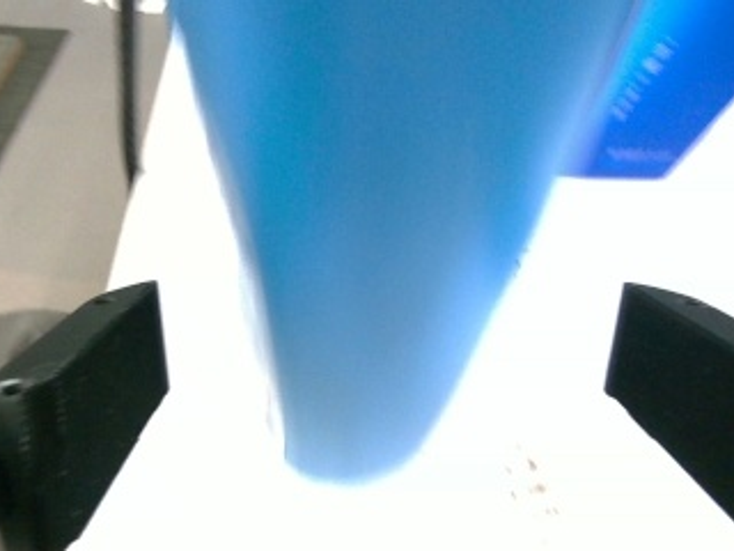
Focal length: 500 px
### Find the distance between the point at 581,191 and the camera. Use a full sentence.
Relative to the camera, the point at 581,191 sits at a depth of 36.9 cm.

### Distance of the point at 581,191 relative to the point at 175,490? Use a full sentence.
The segment joining the point at 175,490 and the point at 581,191 has a length of 32.6 cm.

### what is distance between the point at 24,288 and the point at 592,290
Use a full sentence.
As the crow flies, the point at 24,288 to the point at 592,290 is 108.5 cm.

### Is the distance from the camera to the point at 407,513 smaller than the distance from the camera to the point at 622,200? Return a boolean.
true

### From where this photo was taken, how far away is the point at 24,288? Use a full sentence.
The z-distance from the camera to the point at 24,288 is 99.1 cm.

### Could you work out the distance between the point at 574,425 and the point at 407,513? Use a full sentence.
The point at 407,513 lies at a distance from the point at 574,425 of about 10.4 cm.

